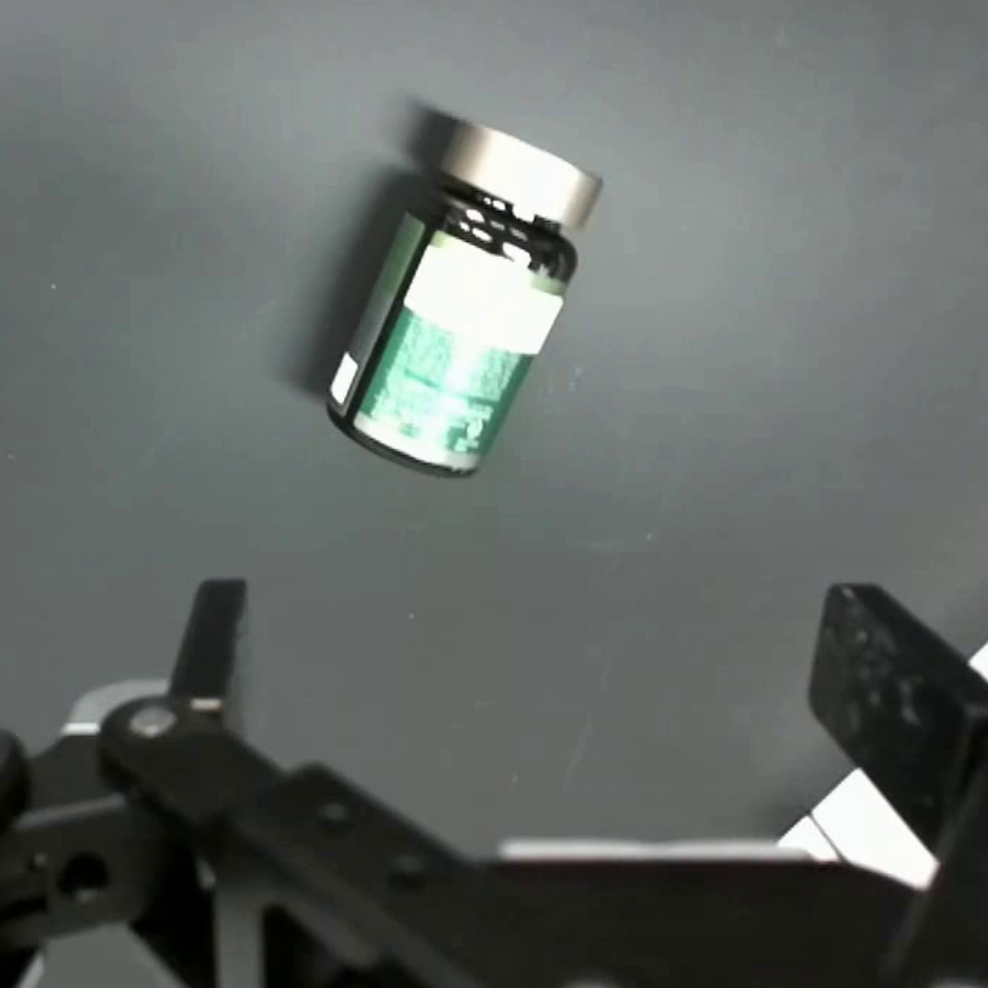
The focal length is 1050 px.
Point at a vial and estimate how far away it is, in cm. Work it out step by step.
Pixel: (461, 313)
Endpoints: (394, 459), (533, 146)
Size in the image = √((533 - 394)² + (459 - 146)²) = 342 px
Physical size ≈ 11.5 cm
Depth = focal length · physical size / size in the image = 1050 · 11.5 / 342 = 35.3 cm
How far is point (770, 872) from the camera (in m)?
0.094
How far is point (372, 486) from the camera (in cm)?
44.7
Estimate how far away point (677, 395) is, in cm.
45.0
